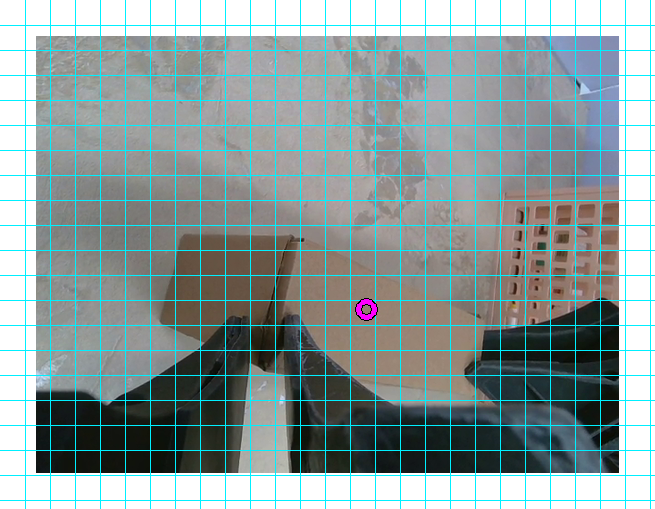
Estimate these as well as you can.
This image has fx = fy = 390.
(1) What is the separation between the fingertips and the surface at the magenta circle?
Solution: 5.4 cm
